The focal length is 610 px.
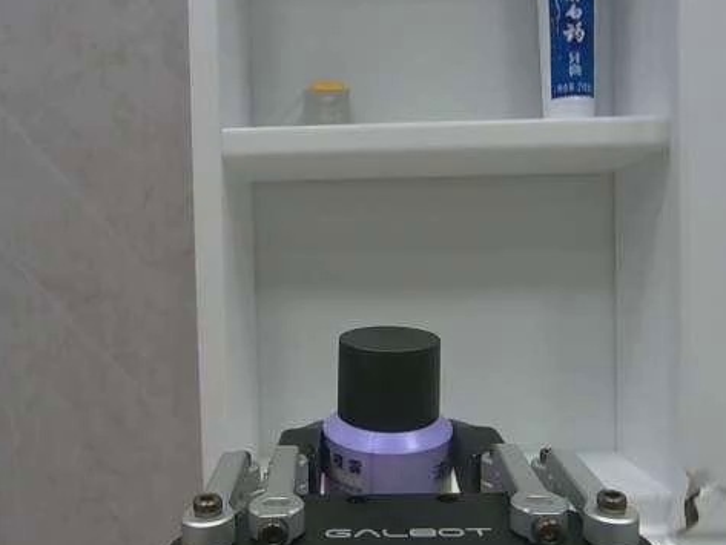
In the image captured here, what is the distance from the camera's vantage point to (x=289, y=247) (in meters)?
0.45

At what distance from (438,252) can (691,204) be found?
17.3cm

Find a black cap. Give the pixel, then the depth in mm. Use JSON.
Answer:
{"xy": [387, 412], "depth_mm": 192}

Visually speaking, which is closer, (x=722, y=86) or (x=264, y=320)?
(x=722, y=86)

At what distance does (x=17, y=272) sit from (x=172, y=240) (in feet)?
0.41

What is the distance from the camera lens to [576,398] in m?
0.45

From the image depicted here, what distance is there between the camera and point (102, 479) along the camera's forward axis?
45.7 cm

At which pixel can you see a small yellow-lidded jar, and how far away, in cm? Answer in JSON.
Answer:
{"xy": [327, 102], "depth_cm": 40.8}

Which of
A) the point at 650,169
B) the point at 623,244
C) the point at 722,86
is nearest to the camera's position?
the point at 722,86

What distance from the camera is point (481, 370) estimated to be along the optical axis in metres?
0.45

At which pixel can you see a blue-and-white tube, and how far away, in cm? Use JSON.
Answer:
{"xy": [568, 17], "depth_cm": 39.7}

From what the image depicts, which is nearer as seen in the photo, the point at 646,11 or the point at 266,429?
the point at 646,11

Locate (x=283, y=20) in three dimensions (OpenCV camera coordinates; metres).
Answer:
(-0.058, -0.183, 0.445)

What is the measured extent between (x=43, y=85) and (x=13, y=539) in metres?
0.35

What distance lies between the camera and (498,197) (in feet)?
1.47

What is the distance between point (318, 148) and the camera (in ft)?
1.16

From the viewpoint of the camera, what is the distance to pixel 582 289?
0.45 meters

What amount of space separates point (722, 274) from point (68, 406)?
1.507 feet

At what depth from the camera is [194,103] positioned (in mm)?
353

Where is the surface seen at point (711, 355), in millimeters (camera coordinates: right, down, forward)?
(193, 46, 331)
